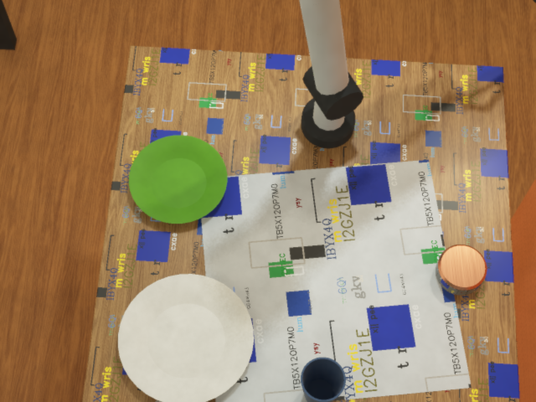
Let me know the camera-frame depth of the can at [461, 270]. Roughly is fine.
1.7 meters
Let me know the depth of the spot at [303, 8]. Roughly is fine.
1.4 meters
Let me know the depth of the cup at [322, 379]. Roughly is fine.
1.7 meters
